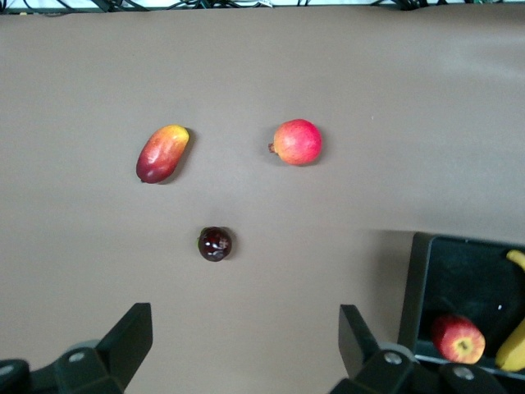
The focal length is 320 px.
In the robot's wrist image, does the tool tip move up or down to aim at the pinkish-red fruit @ <298, 139>? Up in the wrist-cam view.
How far in the gripper's pointing direction does the pinkish-red fruit @ <298, 139> lie beyond the fingertips? About 346 mm.
Is the pinkish-red fruit @ <298, 139> on the left or right of the gripper as seen in the photo? Hmm, right.
